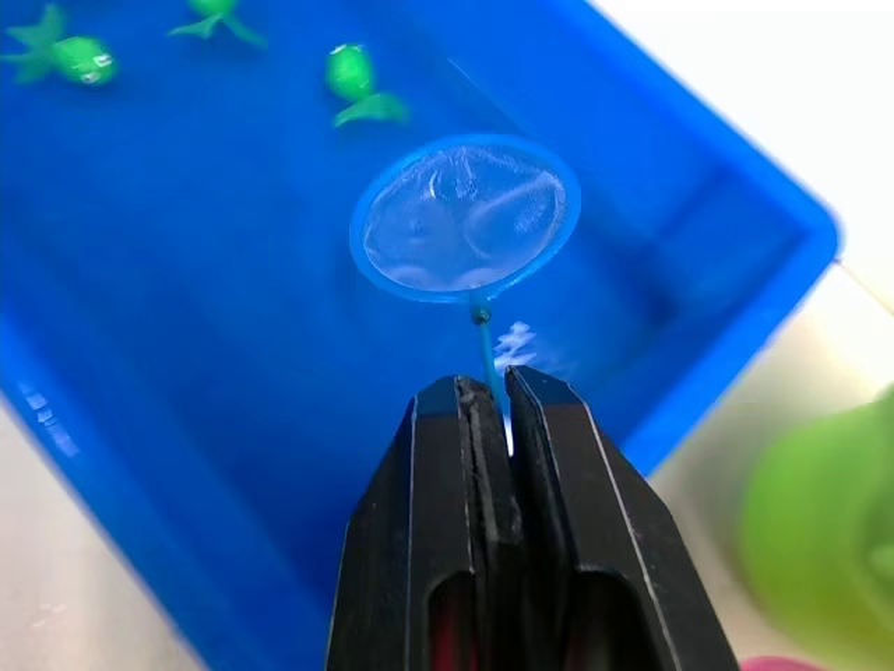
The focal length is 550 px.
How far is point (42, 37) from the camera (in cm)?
21.8
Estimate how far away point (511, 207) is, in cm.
17.9
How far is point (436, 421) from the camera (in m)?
0.07
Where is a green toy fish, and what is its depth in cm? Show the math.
Pixel: (349, 69)
Edges: (364, 50), (368, 119)
Apparent span = √((368 - 364)² + (119 - 50)²) = 69 px
Actual span ≈ 2.9 cm
Depth = focal length · actual span / apparent span = 550 · 2.9 / 69 = 23.1 cm
